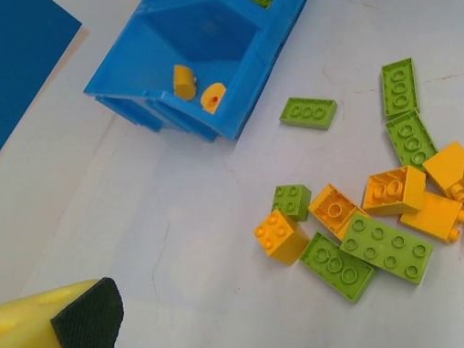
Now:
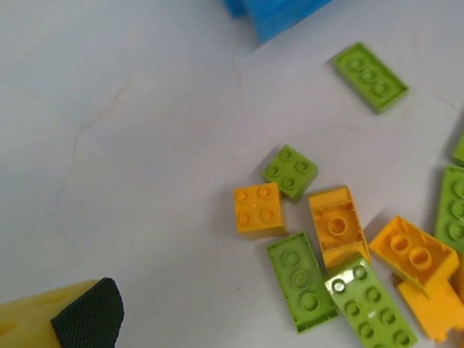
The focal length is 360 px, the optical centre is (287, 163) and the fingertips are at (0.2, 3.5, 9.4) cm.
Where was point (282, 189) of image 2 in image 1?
[288, 214]
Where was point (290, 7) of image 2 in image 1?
[232, 107]
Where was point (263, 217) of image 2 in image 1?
[278, 234]
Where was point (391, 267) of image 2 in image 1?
[385, 209]
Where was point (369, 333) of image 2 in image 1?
[394, 262]
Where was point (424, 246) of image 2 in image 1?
[393, 179]
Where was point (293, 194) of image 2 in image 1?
[296, 212]
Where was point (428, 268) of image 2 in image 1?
[402, 188]
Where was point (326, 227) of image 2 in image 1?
[328, 216]
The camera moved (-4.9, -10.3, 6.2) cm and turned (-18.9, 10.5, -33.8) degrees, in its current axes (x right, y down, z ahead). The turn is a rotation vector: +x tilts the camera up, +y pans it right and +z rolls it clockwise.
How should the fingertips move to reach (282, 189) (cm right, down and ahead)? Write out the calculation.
In image 1: (288, 214)
Lens distortion: small
Corrected for the turn = (288, 214) rotated by (18.9, -10.5, 33.8) degrees = (230, 72)
Parallax in y = 72 - 189 = -117 px
Pixels from centre = 72 - 163 = -91 px
Depth = (focal length · move down - pixels from centre · move ahead) / parallax = (360 · (-10.3) - (-91) · 6.2) / (-117) = (-3708 - (-564.2)) / (-117) = -3143.8 / (-117) = 26.9 cm
Right of the camera = (x - centre x) · depth / focal length = (282 - 287) · 26.9 / 360 = -0.4 cm
Down from the camera = (y - centre y) · depth / focal length = (189 - 163) · 26.9 / 360 = 1.9 cm
From the fingertips = (right, down, depth) - fingertips = (-0.4, 1.9, 26.9) - (0.2, 3.5, 9.4) = (-0.6, -1.6, 17.5) cm
Would the fingertips close on that exact spot? no
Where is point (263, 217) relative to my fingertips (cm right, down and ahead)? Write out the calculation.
In image 1: (278, 234)
Lens distortion: small
Corrected for the turn = (278, 234) rotated by (18.9, -10.5, 33.8) degrees = (210, 84)
Parallax in y = 84 - 217 = -133 px
Pixels from centre = 84 - 163 = -79 px
Depth = (focal length · move down - pixels from centre · move ahead) / parallax = (360 · (-10.3) - (-79) · 6.2) / (-133) = (-3708 - (-489.8)) / (-133) = -3218.2 / (-133) = 24.2 cm
Right of the camera = (x - centre x) · depth / focal length = (263 - 287) · 24.2 / 360 = -1.6 cm
Down from the camera = (y - centre y) · depth / focal length = (217 - 163) · 24.2 / 360 = 3.6 cm
From the fingertips = (right, down, depth) - fingertips = (-1.6, 3.6, 24.2) - (0.2, 3.5, 9.4) = (-1.8, 0.1, 14.8) cm
Would the fingertips close on that exact spot? no
